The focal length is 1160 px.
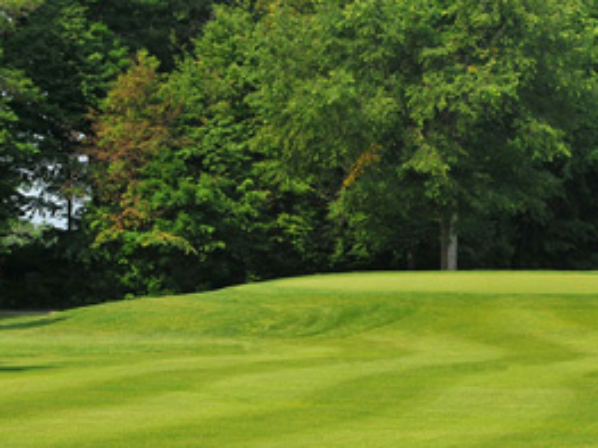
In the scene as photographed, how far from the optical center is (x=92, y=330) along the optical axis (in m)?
32.0

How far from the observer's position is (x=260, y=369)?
21.2 m

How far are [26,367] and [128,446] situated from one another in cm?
984

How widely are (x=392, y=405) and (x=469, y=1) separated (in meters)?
37.7

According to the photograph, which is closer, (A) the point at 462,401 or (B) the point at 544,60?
(A) the point at 462,401

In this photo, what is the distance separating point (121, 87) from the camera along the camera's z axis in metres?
53.0

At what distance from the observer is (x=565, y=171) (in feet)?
185

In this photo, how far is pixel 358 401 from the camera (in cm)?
1668

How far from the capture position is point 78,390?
59.7 feet

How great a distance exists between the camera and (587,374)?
809 inches

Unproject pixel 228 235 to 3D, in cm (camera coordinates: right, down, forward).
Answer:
(-322, 48, 5542)

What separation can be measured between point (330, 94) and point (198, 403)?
34.0 meters

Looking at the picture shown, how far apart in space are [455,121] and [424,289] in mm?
18965

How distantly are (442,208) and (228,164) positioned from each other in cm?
1031

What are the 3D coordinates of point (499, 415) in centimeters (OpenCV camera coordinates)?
(260, 248, 1514)

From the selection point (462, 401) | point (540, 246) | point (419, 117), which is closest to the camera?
point (462, 401)

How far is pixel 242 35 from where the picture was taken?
59.4 meters

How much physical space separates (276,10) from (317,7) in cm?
428

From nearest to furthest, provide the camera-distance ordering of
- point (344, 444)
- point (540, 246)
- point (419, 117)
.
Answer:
point (344, 444)
point (419, 117)
point (540, 246)

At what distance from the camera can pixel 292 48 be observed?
5407cm

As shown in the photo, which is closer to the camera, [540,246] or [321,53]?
[321,53]

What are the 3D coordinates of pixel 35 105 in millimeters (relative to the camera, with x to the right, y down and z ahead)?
(-12614, -5791, 57889)

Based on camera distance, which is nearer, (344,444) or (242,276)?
(344,444)
